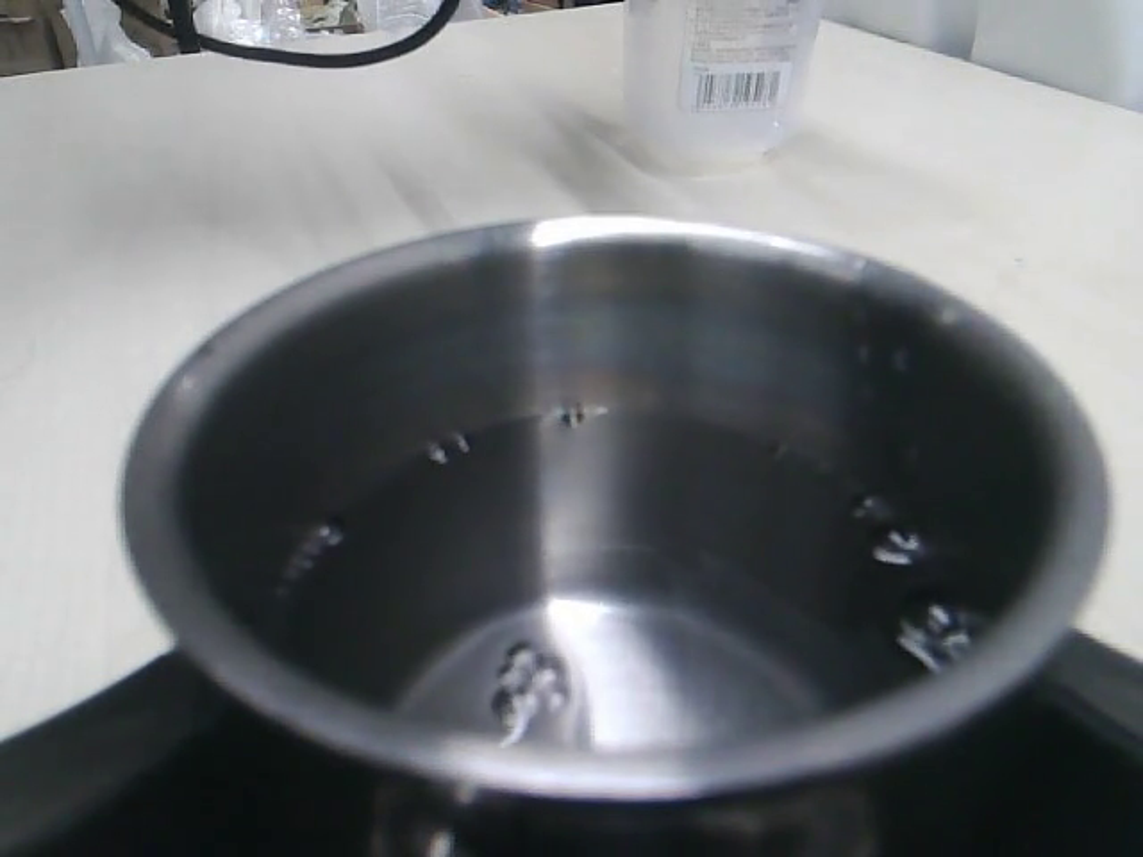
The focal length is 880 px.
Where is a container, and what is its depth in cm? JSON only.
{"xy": [715, 74], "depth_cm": 30.8}
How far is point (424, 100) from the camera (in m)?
0.430
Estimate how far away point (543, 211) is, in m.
0.314
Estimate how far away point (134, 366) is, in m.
0.234
